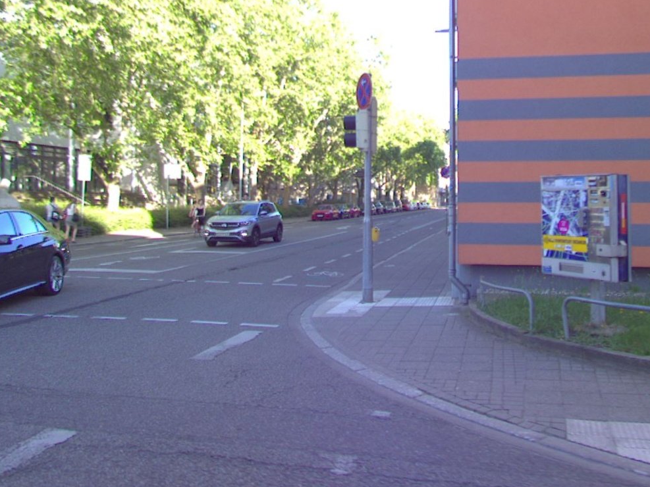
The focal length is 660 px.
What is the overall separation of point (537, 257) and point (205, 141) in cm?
4119

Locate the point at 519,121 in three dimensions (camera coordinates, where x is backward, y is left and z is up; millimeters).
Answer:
(-8747, -2681, 1623)

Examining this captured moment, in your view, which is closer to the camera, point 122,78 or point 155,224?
point 122,78

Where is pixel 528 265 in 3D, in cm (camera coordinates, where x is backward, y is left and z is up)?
(-886, -279, -29)

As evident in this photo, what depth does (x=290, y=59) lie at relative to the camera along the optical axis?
44.9 m

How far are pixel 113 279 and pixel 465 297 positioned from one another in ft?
25.7

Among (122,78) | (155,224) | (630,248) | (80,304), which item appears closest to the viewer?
(630,248)

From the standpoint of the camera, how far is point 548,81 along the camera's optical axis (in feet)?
28.3

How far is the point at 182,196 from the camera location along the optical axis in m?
56.4

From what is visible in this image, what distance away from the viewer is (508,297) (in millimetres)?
8604

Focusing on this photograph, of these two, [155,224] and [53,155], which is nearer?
[155,224]

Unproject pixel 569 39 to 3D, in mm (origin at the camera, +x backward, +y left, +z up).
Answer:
(-8532, -3336, 2700)

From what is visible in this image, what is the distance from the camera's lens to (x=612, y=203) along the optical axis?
19.8 feet

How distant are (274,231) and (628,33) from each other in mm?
17389

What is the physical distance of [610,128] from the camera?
847 centimetres

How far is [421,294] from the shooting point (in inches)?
453

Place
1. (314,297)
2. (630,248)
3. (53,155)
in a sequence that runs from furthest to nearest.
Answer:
(53,155) > (314,297) > (630,248)

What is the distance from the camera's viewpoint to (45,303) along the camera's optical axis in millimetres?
10919

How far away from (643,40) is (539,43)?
4.41 feet

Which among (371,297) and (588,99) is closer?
(588,99)

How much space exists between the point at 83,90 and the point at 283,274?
22.0 metres

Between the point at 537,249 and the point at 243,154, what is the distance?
133ft

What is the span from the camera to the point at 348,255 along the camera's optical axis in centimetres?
2125
